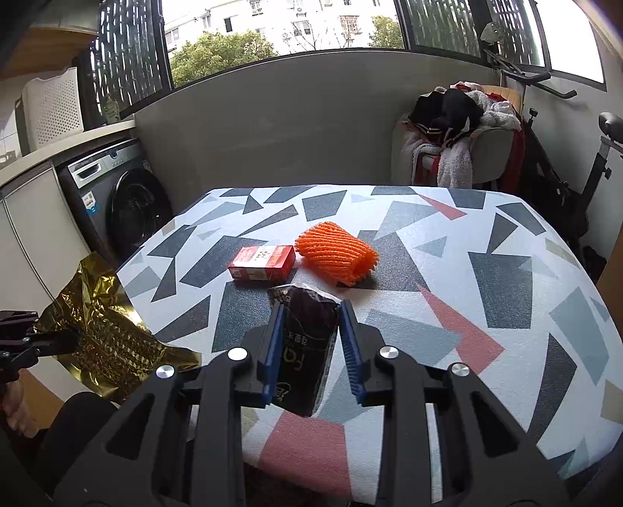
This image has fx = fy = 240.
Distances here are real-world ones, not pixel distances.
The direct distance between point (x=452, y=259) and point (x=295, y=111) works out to 1.076 metres.
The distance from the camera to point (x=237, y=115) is 1.022 metres.
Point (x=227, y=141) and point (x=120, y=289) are 1.166 metres apart.
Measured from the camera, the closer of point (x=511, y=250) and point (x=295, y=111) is point (x=511, y=250).
